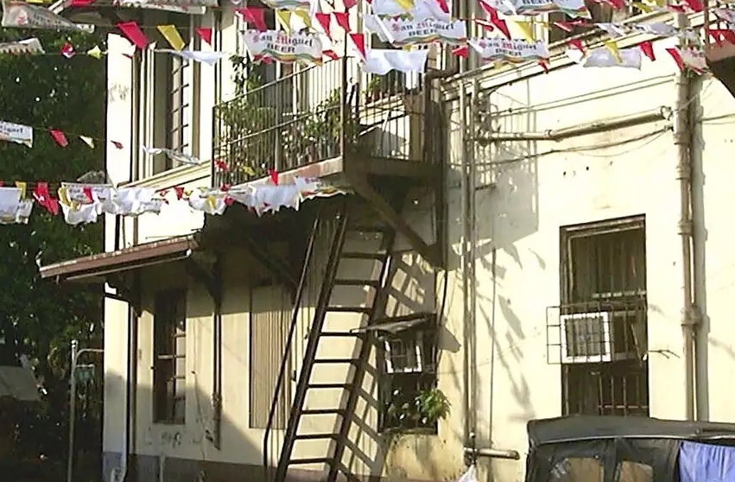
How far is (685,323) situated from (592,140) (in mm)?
2487

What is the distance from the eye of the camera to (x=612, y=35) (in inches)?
544

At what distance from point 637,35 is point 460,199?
139 inches

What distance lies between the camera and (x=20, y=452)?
3456 cm

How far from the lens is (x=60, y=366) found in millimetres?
33994

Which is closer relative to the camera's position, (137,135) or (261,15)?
(261,15)

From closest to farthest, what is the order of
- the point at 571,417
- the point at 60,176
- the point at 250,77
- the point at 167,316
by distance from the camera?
1. the point at 571,417
2. the point at 250,77
3. the point at 167,316
4. the point at 60,176

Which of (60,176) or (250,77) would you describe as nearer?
(250,77)

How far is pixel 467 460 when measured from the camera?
50.5ft

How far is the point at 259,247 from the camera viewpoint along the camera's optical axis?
18999 mm

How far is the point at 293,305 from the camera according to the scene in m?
19.1

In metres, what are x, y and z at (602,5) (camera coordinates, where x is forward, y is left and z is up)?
(13.79, -2.47, 2.48)

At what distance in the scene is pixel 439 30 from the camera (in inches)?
398

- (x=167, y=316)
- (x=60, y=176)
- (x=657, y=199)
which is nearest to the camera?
(x=657, y=199)

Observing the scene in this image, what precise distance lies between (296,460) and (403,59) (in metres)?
8.41

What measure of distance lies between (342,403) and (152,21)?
31.8 ft

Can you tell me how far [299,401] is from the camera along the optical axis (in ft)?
53.7

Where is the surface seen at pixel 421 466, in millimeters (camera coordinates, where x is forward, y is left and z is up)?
(16230, -658, -2780)

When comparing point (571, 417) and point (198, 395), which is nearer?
point (571, 417)

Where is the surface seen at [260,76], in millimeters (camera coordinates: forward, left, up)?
(19676, 1557, 2411)

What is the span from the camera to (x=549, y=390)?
1445 cm

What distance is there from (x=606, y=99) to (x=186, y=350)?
10.3 metres

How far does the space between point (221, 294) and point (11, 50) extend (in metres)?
9.04
